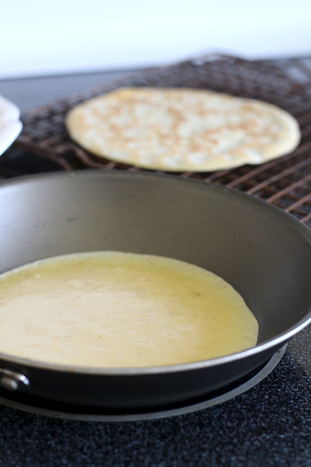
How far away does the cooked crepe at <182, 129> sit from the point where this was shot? Estimated at 78.4 cm.
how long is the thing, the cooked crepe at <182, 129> 19.5 cm.
